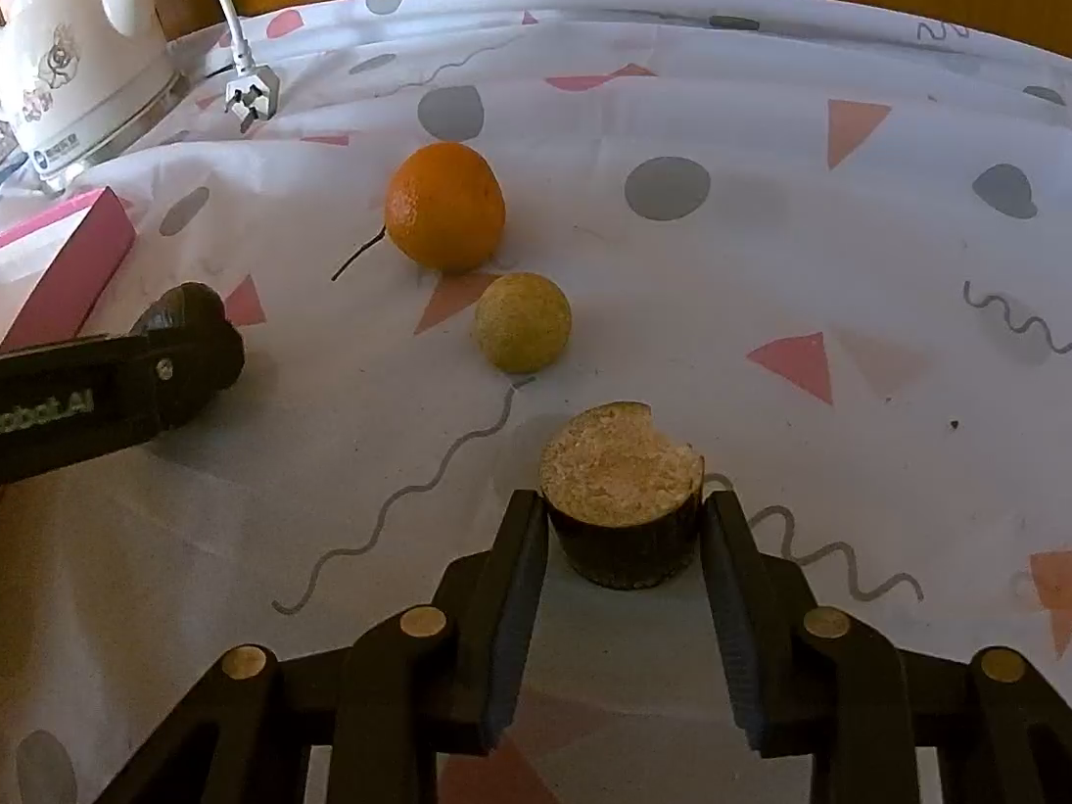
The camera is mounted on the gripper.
If every pixel's y were replaced by height minus y, which side would the patterned cloth near [832, 212] land on, right or left?
Answer: Right
To get the patterned cloth near [832, 212] out of the picture by the longest sideways route, do I slide it left or right?
Answer: Left
